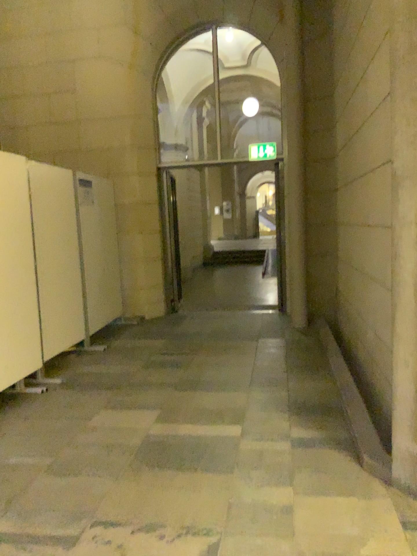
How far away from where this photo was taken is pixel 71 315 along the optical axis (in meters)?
4.82

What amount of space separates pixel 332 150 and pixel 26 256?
320 centimetres

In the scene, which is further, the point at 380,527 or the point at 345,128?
the point at 345,128

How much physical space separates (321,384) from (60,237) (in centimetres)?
280

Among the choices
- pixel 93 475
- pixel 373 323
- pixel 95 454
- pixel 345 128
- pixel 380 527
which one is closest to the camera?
pixel 380 527

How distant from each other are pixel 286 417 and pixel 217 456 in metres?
0.67

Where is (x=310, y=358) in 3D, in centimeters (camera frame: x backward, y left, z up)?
(-444, -99, -83)

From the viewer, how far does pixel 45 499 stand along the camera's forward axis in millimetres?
2262

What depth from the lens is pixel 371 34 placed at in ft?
10.3

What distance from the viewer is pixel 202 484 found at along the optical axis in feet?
7.65

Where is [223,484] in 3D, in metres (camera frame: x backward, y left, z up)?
(-2.33, -0.08, -1.07)

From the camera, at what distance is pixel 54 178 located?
4.50 metres

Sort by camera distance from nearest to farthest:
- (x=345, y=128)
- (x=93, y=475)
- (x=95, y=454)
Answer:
(x=93, y=475)
(x=95, y=454)
(x=345, y=128)

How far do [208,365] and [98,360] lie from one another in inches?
44.0

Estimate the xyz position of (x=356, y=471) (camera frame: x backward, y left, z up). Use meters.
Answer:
(-2.39, -0.77, -1.03)

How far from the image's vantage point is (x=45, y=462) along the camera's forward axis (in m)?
2.62

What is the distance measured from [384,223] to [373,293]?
650 mm

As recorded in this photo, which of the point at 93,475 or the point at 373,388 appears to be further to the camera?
the point at 373,388

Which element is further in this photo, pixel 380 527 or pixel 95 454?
pixel 95 454

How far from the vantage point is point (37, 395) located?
12.1ft

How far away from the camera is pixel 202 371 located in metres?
4.11

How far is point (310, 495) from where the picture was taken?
221cm

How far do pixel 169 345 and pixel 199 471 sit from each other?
101 inches
